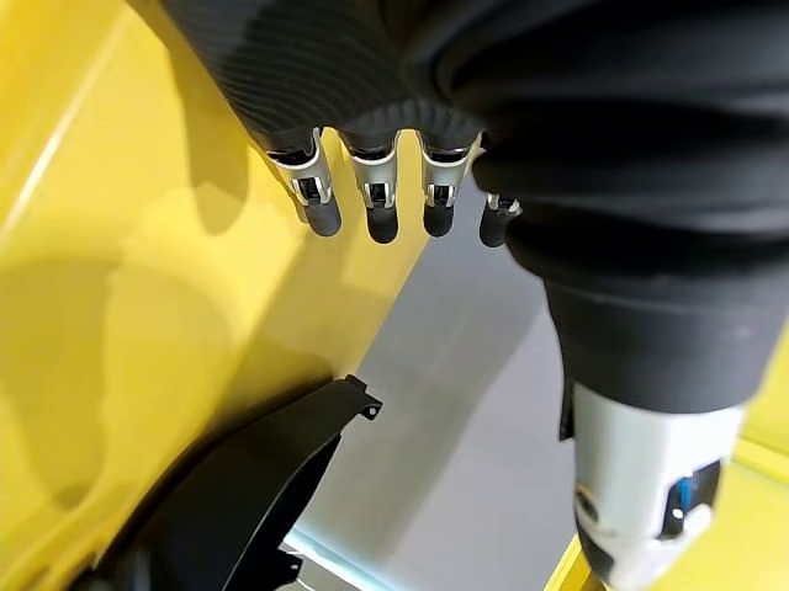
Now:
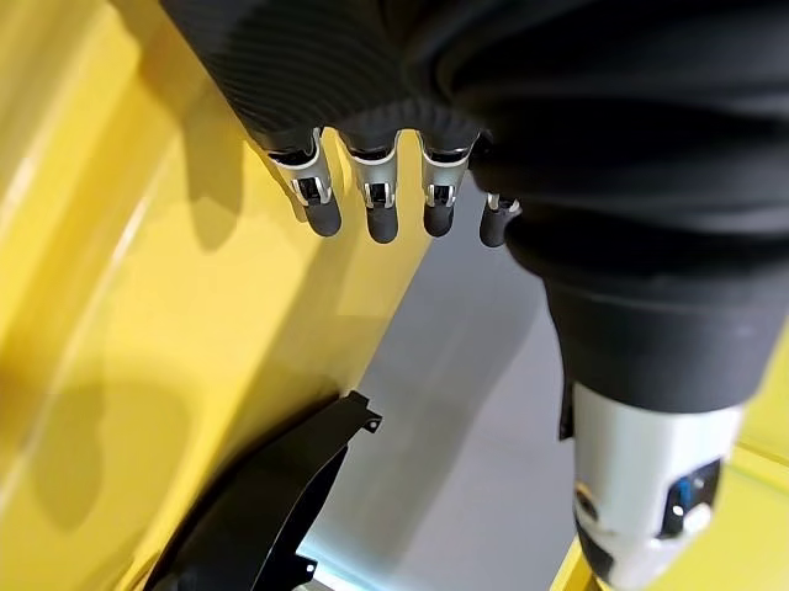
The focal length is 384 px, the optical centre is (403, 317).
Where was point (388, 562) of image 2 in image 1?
[382, 550]
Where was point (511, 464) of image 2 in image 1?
[508, 457]
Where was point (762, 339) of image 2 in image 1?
on the gripper
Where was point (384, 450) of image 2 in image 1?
[380, 437]
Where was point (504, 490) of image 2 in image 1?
[501, 483]
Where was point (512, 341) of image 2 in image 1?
[514, 333]
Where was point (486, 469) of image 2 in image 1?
[483, 462]
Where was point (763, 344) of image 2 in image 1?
on the gripper
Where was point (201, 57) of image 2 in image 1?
on the gripper
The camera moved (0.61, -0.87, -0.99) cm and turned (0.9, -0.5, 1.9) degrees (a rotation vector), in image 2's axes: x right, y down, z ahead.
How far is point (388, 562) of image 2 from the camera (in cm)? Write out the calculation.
Match in image 1: (382, 550)
Lens distortion: small
Without the rotation = (382, 550) rotated by (-0.9, 0.5, -1.9) degrees = (393, 559)
Disparity in x = 393 - 388 = 5 px, too small to triangulate
Depth by eye ≈ 58.2 cm
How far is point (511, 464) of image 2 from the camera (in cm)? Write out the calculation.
Match in image 1: (508, 457)
Lens distortion: small
Without the rotation = (508, 457) rotated by (-0.9, 0.5, -1.9) degrees = (517, 461)
Disparity in x = 517 - 511 = 6 px, too small to triangulate
Depth by eye ≈ 54.6 cm
